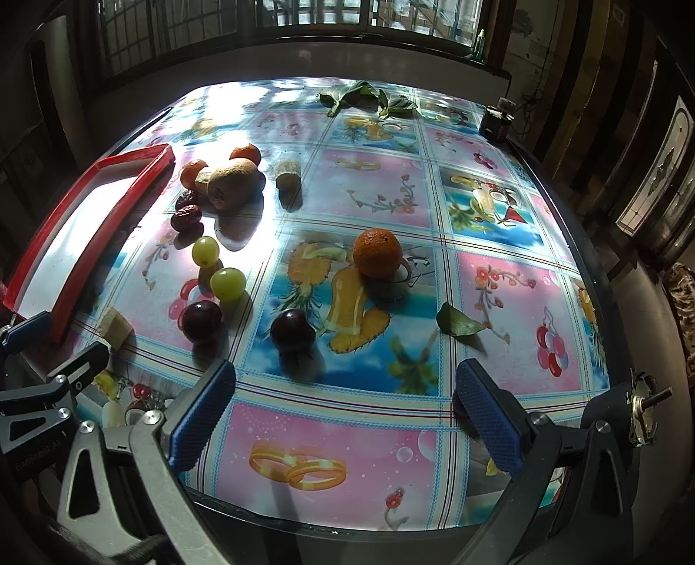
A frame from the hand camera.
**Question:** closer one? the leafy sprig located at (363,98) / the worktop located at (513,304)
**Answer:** the worktop

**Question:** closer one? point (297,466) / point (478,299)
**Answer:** point (297,466)

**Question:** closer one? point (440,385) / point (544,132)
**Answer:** point (440,385)

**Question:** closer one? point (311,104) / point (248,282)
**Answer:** point (248,282)

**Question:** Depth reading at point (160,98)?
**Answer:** 101.7 centimetres

